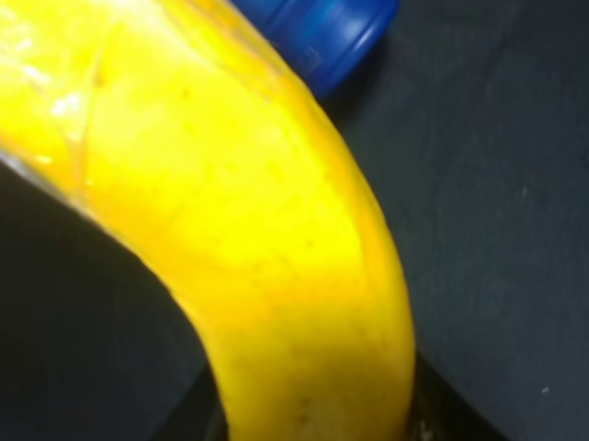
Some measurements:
what depth is the spot at pixel (6,348) at
Answer in mm. Roughly is fine. Format: JSON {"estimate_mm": 285}
what depth is the spot at pixel (7,324) at
Answer in mm. Roughly is fine. Format: JSON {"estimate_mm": 282}
what depth is the spot at pixel (330,8) at
Answer in mm. Roughly is fine. Format: JSON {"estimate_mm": 207}
what depth is the spot at pixel (401,172) at
Answer in mm. Roughly is fine. Format: JSON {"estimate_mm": 285}
what depth is the spot at pixel (557,249) at
Answer in mm. Roughly is fine. Format: JSON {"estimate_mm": 304}
